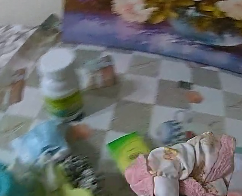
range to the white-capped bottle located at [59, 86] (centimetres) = 30.5
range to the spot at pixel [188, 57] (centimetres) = 47.7
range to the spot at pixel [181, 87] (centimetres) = 41.6
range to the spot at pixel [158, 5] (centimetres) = 43.6
